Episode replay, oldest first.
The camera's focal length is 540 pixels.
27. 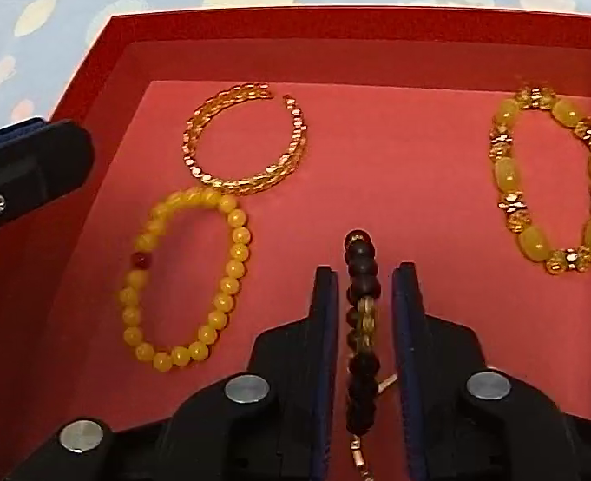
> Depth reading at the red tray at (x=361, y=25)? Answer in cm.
That's 20.7 cm.
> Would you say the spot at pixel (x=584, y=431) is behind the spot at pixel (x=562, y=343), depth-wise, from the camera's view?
No
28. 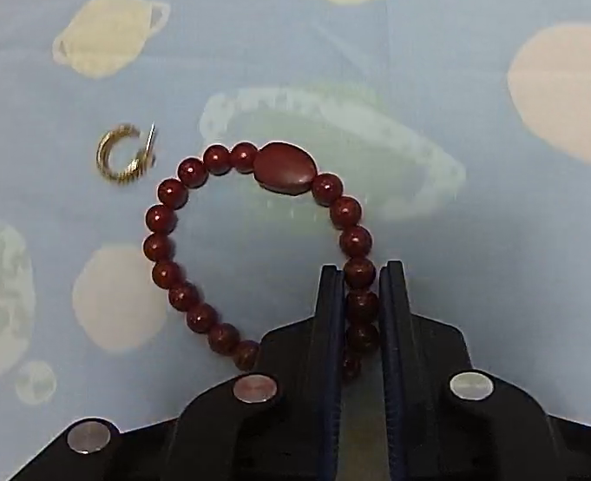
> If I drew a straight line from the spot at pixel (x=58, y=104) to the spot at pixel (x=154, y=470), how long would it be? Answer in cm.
13.1 cm
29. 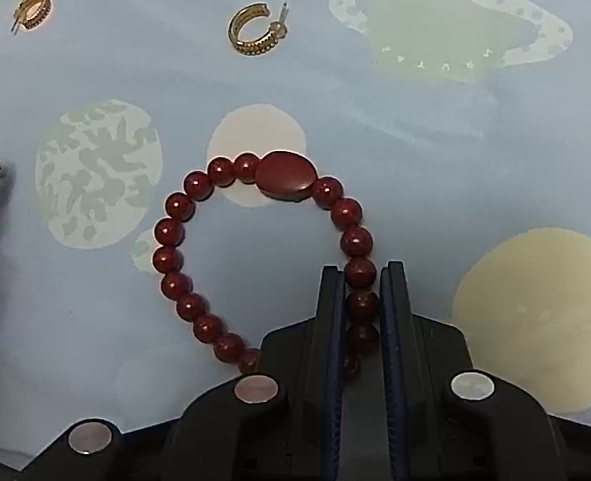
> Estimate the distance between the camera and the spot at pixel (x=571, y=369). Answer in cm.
That's 11.1 cm.
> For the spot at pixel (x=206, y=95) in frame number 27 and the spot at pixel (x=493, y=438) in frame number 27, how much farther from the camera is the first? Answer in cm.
About 19.4 cm.
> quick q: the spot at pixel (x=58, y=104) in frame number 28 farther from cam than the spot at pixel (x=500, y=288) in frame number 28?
Yes
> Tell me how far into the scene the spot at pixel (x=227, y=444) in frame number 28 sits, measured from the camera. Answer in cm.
7.1 cm or so.
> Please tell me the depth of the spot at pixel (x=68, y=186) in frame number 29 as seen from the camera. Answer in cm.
It's 16.4 cm away.
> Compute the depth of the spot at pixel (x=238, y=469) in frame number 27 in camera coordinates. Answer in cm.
Close to 7.0 cm.
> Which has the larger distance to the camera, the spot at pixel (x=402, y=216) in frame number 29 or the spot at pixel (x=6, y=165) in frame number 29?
I think the spot at pixel (x=6, y=165) in frame number 29.
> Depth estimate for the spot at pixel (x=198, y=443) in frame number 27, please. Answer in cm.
About 6.9 cm.
